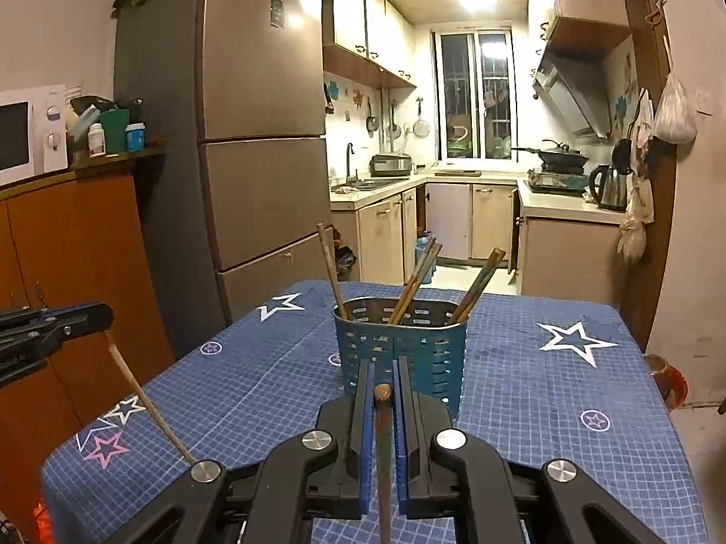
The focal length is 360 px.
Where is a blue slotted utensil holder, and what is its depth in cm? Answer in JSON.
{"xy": [432, 344], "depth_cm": 37.4}
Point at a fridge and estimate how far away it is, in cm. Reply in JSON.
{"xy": [220, 52], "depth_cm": 76.3}
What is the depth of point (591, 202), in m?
1.581
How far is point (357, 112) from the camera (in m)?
2.908
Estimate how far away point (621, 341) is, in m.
0.545
